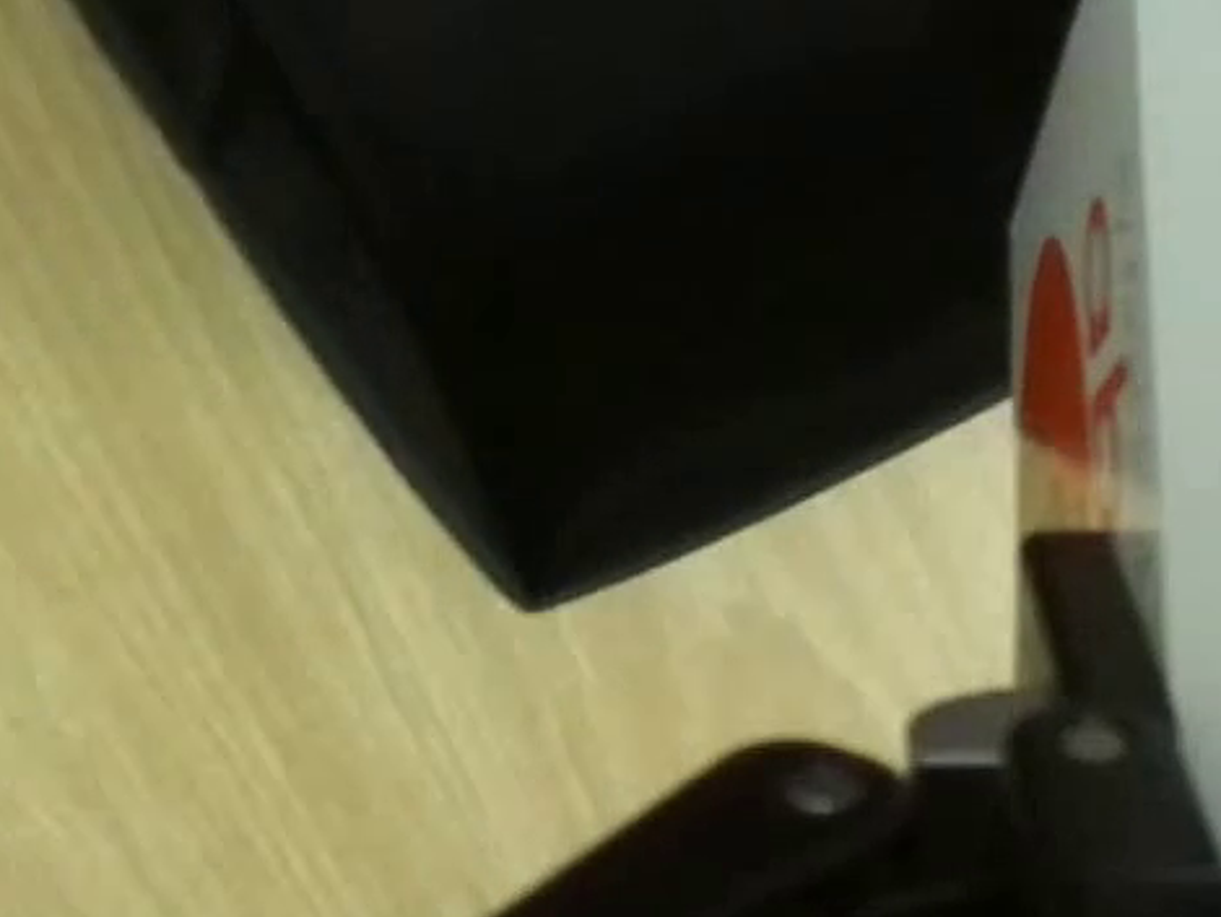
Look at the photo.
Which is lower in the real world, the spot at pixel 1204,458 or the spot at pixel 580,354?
the spot at pixel 580,354
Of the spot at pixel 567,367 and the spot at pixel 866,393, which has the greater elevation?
the spot at pixel 866,393
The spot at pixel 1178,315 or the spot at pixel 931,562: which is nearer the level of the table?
the spot at pixel 931,562
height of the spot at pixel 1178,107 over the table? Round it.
19 cm
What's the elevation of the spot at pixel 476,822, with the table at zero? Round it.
0 cm
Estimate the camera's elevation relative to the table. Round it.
31 cm
